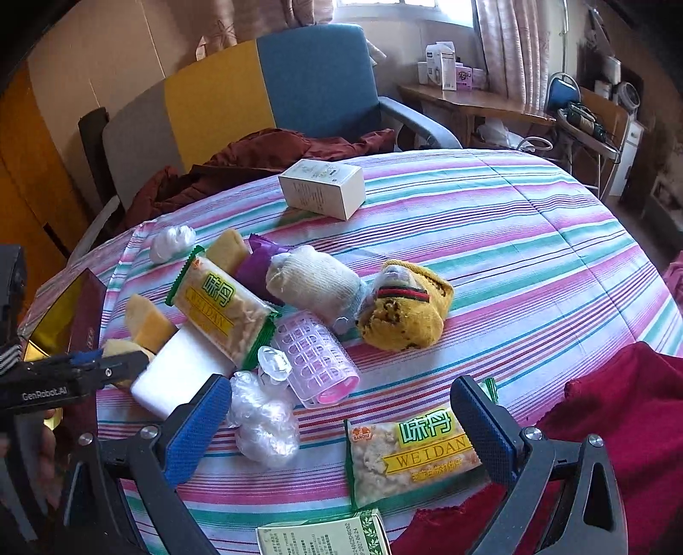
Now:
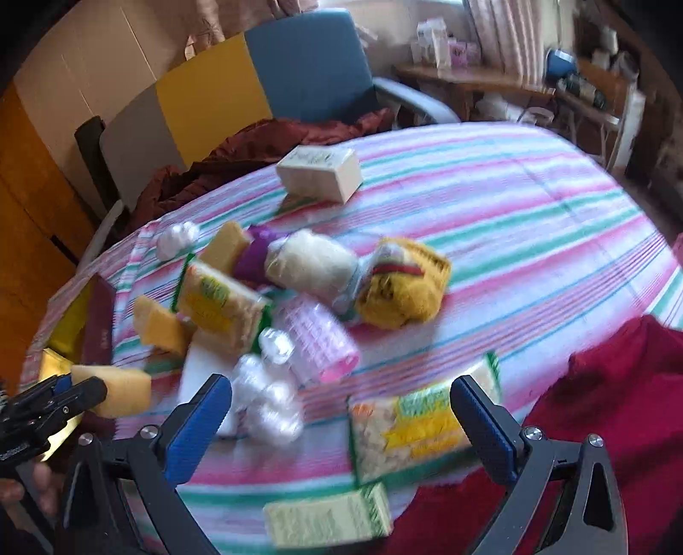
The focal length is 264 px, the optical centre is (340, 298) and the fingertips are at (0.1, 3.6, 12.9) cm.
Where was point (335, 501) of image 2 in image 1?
[332, 525]
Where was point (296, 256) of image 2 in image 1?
[299, 271]
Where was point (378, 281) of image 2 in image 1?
[384, 303]
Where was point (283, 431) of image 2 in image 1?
[278, 451]
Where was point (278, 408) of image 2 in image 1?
[274, 427]
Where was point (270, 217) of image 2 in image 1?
[270, 229]
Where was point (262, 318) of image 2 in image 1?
[264, 327]
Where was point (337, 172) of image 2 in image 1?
[342, 188]
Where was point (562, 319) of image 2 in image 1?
[559, 347]
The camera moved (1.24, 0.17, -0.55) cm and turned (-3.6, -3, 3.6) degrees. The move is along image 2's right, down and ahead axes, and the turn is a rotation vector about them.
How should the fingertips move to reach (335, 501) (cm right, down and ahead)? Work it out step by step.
In image 1: (332, 525)
Lens distortion: too large to triangulate
Depth by eye ≈ 11.5 cm
Right of the camera ≈ -0.3 cm
Down from the camera ≈ 11.4 cm
From the fingertips = (right, down, depth) - fingertips = (-0.3, 11.4, 11.5) - (0.1, 3.6, 12.9) = (-0.4, 7.8, -1.4) cm
If I closed now, would that point be between the fingertips? no
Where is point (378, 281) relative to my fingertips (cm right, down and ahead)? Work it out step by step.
In image 1: (384, 303)
Lens distortion: small
Without the rotation = (384, 303) rotated by (3.6, 3, -3.6) degrees = (398, 283)
Parallax in x = 398 - 378 = 20 px
Pixels from centre = 398 - 340 = 58 px
Depth = (focal length · move right - pixels from centre · move ahead) / parallax = (264 · 1.24 - 58 · (-0.55)) / 20 = (327.36 - (-31.9)) / 20 = 359.26 / 20 = 18.0 cm
Right of the camera = (x - centre x) · depth / focal length = (378 - 340) · 18.0 / 264 = 2.6 cm
Down from the camera = (y - centre y) · depth / focal length = (281 - 298) · 18.0 / 264 = -1.2 cm
From the fingertips = (right, down, depth) - fingertips = (2.6, -1.2, 18.0) - (0.1, 3.6, 12.9) = (2.5, -4.8, 5.1) cm
If I closed now, would that point be between the fingertips? no
